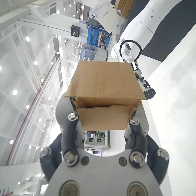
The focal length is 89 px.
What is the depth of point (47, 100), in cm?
706.4
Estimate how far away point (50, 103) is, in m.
7.085
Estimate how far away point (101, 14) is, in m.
0.905
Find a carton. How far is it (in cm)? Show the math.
Location: (103, 87)
Edges: (64, 95), (145, 95)
Apparent size = 145 - 64 = 81 px
True size ≈ 8.4 cm
Depth = focal length × true size / apparent size = 89 × 8.4 / 81 = 9.2 cm
